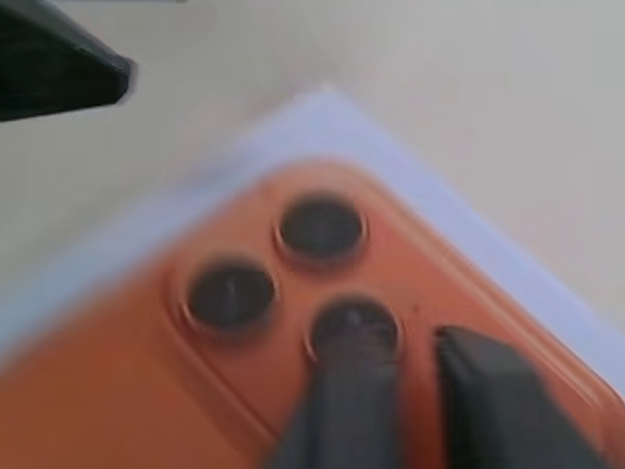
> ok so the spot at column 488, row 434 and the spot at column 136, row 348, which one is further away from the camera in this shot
spot at column 136, row 348
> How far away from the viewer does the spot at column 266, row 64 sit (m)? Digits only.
0.183
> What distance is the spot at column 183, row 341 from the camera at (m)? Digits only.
0.105
